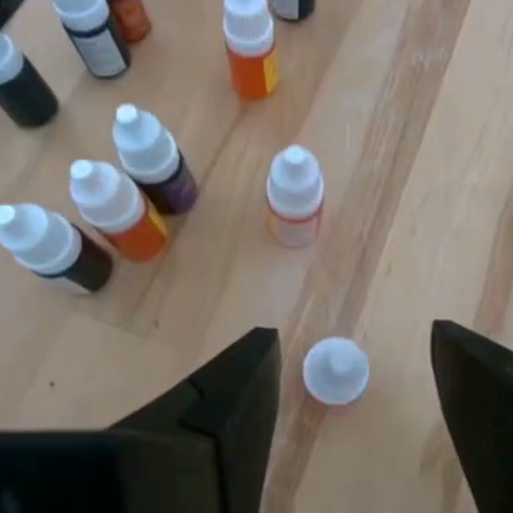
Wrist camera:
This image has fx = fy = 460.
<question>Counting pixel columns from the left edge, does the white cap at column 337, row 371 sit in a higher-numbered column than the small orange bottle at column 251, row 57?</question>
<answer>yes</answer>
<question>If a vertical line swept across the image from left to right, which would it hit last: the white cap at column 337, row 371 or the small orange bottle at column 251, row 57?</question>
<answer>the white cap</answer>
